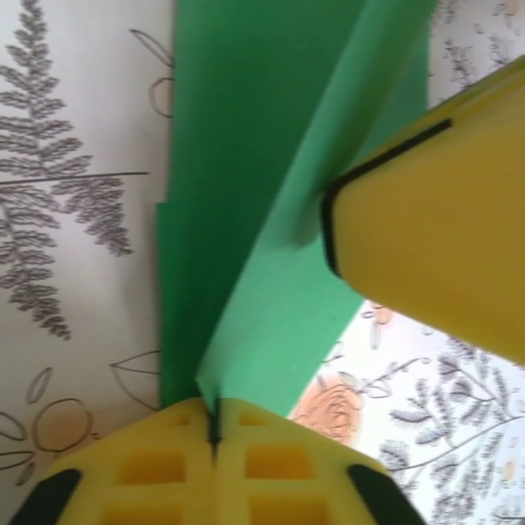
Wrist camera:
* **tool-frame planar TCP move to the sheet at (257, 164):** right: 0.01 m, then up: 0.05 m
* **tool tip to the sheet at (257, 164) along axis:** 0.02 m
